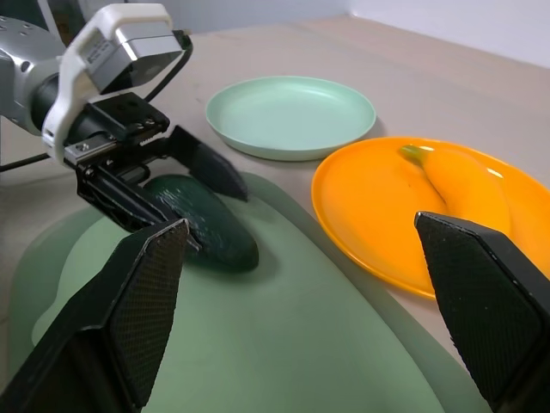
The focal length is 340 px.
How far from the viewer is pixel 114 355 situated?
0.192 feet

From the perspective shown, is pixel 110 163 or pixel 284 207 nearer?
pixel 110 163

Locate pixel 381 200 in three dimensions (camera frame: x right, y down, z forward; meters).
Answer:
(0.093, -0.004, 0.286)

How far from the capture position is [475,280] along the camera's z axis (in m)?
0.073

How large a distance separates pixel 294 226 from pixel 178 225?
17.4cm

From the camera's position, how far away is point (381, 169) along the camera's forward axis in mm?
318

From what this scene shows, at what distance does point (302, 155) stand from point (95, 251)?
0.193 metres

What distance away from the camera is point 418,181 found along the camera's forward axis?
30.4 cm

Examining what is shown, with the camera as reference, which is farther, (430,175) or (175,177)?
(430,175)

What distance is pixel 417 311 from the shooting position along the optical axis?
0.208 metres

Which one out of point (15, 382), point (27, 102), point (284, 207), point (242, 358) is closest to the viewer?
point (15, 382)

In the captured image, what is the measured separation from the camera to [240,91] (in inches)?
17.67

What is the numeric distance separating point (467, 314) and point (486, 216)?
0.626 feet

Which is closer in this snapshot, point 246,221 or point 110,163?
point 110,163

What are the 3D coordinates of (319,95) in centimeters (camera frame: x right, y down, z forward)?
(6.4, -14.6, 45.2)

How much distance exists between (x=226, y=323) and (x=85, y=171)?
119 millimetres

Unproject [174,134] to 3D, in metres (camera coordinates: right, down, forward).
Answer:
(-0.071, -0.052, 0.252)

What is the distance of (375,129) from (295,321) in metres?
0.273

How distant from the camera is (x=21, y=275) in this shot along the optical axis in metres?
0.232

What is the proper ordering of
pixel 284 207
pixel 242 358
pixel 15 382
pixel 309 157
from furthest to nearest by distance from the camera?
pixel 309 157 > pixel 284 207 > pixel 242 358 > pixel 15 382

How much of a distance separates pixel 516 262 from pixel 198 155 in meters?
0.216

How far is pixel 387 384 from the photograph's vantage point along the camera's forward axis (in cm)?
17.6

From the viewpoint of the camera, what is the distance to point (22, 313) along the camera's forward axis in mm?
208
